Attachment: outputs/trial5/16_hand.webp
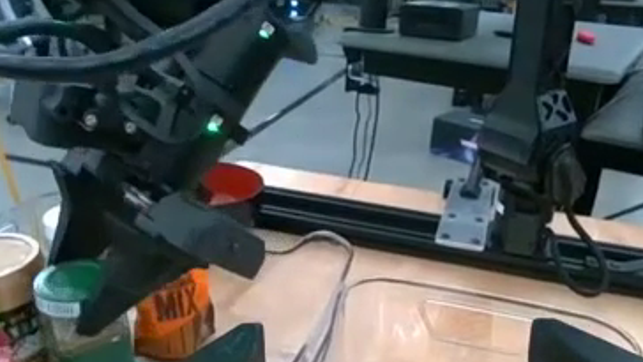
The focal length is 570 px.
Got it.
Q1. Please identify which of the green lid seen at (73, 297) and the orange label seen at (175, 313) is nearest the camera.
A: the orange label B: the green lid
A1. B: the green lid

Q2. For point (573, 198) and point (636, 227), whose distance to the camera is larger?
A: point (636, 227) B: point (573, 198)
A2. A: point (636, 227)

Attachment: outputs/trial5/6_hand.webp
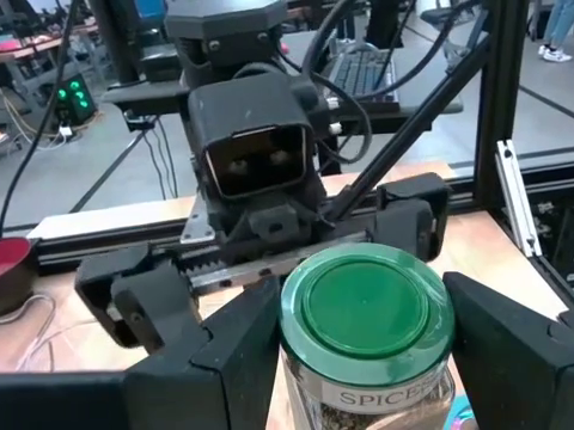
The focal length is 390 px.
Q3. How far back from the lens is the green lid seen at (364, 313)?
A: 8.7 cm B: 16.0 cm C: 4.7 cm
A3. A: 8.7 cm

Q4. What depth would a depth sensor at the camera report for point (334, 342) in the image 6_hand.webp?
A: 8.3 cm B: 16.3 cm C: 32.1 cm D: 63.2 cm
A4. A: 8.3 cm

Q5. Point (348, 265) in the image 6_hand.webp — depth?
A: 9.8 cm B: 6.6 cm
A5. A: 9.8 cm

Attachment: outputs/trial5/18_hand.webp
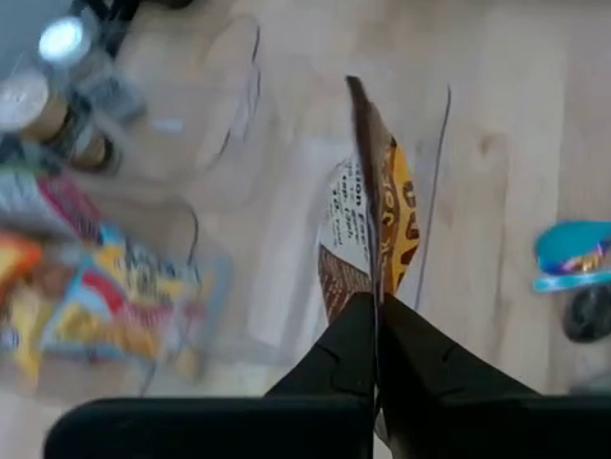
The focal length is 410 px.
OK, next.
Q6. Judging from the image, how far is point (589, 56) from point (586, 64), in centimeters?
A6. 1.1 cm

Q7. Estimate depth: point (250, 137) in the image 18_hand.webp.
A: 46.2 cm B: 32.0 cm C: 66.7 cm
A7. A: 46.2 cm

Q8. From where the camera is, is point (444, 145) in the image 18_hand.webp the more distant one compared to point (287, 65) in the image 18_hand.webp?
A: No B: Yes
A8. A: No

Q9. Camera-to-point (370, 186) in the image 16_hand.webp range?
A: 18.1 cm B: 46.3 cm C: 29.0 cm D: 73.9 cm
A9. D: 73.9 cm

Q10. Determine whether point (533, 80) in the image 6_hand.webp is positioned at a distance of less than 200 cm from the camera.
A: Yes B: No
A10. B: No

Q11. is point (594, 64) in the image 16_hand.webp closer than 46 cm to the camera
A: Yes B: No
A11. B: No

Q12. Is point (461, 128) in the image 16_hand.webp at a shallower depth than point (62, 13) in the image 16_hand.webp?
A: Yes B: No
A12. B: No

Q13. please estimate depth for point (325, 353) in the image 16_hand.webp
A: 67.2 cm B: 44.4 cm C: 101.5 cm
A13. B: 44.4 cm

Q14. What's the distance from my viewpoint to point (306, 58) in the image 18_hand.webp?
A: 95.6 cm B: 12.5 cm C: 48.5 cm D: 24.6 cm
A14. C: 48.5 cm

